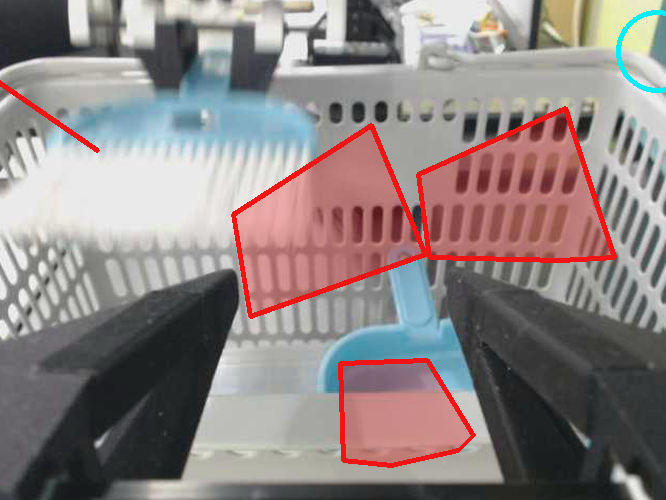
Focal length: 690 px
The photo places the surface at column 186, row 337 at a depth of 130mm.
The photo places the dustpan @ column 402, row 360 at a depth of 436mm.
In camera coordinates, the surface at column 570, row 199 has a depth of 483mm.
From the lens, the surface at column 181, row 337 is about 126mm away.
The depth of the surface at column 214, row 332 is 149mm.
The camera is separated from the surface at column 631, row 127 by 430mm.
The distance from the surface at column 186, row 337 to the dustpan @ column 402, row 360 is 319mm.
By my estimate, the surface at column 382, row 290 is 506mm from the camera.
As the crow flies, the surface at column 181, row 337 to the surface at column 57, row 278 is 360mm.
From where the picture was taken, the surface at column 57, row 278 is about 452mm away.
